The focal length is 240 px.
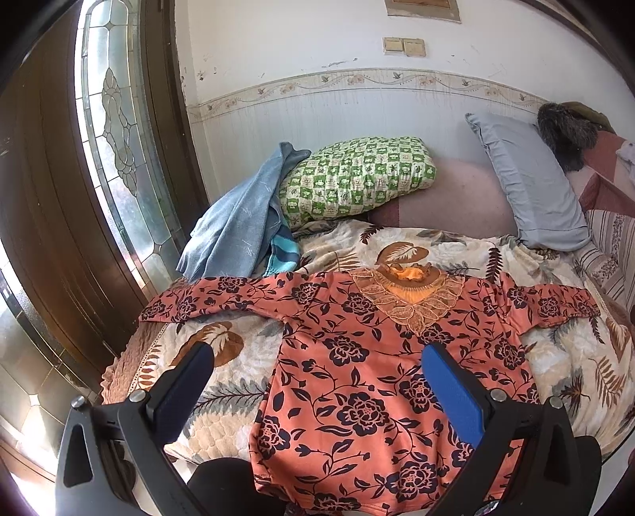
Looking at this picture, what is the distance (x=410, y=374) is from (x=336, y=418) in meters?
0.138

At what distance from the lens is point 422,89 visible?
0.716 metres

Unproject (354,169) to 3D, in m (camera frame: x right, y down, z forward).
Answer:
(0.115, -0.315, 0.690)

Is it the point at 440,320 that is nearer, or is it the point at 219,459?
the point at 219,459

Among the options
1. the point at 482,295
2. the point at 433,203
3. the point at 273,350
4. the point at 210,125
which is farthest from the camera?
the point at 210,125

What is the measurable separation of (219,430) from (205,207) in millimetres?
1167

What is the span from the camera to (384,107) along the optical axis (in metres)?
0.812

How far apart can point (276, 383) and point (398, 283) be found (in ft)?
1.140

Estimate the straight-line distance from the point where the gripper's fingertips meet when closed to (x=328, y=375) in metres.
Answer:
0.269

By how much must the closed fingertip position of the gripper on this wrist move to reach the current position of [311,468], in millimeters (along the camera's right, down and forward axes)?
(-7, 231, 124)

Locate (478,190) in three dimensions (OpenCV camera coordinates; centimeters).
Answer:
(55.3, -28.4, 66.7)

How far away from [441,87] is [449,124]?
0.166 meters

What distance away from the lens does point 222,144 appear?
3.520 feet

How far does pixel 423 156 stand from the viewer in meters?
0.647

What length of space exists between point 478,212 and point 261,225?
70.1 cm

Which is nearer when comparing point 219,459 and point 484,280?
point 219,459

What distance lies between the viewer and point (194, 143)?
0.999m

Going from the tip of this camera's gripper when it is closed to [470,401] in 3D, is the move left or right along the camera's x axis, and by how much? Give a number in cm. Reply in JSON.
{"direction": "right", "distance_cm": 5.4}

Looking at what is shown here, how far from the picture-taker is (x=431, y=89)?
2.304 ft

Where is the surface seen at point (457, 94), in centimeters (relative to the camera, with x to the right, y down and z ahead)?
(58.5, -74.1, 67.5)

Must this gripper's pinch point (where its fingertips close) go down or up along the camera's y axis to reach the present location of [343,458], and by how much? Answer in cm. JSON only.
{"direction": "down", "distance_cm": 21.7}

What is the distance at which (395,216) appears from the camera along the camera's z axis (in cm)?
76.4

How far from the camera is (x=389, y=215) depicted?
0.769 metres

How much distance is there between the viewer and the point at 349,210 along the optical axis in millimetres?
712

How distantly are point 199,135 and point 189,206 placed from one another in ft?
1.276

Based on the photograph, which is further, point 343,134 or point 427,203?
point 343,134

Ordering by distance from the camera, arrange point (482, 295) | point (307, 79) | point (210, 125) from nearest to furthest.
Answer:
point (482, 295), point (307, 79), point (210, 125)
